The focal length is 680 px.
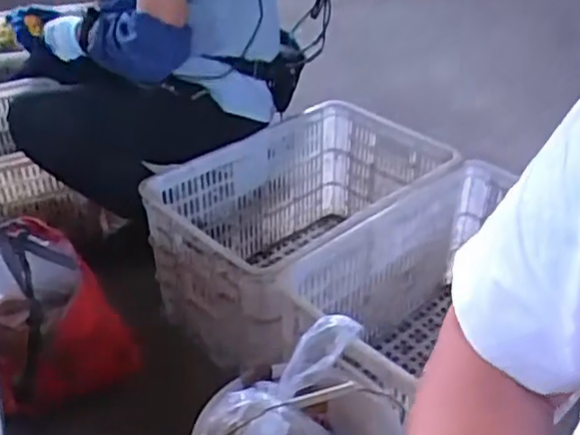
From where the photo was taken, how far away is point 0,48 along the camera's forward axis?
6.071ft

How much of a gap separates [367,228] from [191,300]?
353 mm

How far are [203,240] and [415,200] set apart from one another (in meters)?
0.370

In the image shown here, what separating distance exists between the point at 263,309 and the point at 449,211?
0.433 metres

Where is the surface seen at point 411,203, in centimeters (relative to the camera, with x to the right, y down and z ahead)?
(20.7, -2.5, 115.2)

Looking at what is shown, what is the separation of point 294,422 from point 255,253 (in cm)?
73.8

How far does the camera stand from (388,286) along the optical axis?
122.8cm

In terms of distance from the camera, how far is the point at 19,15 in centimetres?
143.2

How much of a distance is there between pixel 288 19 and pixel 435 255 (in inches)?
25.16

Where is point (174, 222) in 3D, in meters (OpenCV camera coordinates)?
(-0.191, 0.009, 1.122)

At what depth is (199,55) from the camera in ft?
4.347

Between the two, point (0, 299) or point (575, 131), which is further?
point (0, 299)

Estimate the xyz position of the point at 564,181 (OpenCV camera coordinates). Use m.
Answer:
(0.130, -0.017, 0.320)

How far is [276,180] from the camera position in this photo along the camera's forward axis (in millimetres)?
1488

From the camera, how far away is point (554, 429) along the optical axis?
1.237 feet

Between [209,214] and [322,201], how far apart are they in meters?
0.321

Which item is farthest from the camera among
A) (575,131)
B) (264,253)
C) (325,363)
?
(264,253)

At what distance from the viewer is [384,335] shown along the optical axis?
128.0 centimetres

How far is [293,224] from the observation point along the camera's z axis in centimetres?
156.7

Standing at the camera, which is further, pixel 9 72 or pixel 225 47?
pixel 9 72

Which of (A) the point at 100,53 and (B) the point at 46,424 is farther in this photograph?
(A) the point at 100,53

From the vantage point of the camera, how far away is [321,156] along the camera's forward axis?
60.39 inches

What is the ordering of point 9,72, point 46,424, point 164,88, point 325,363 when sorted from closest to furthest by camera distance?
point 325,363 < point 46,424 < point 164,88 < point 9,72
